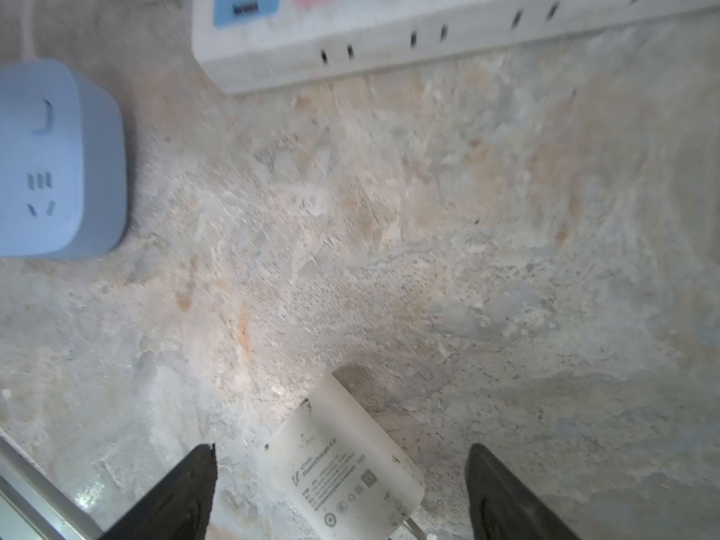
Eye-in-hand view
How far from the camera would you say the marble tabletop at pixel (x=524, y=233) is? Answer: 15 centimeters
Estimate depth: the long white power strip at pixel (x=383, y=51). Answer: 16 centimeters
The spot at (x=190, y=510) or the spot at (x=515, y=213), which one's closer? Answer: The spot at (x=190, y=510)
the spot at (x=109, y=186) further from lens than the spot at (x=31, y=33)
Return a boolean. Answer: False
What's the length of the vector from the marble tabletop at pixel (x=524, y=233) to the long white power strip at pixel (x=383, y=51)? Answer: 11 centimeters
How far back from the lens is the spot at (x=15, y=91)? Answer: 16 centimeters
Using depth, how far is the spot at (x=515, y=213) from the spot at (x=31, y=33)? Answer: 36 centimeters
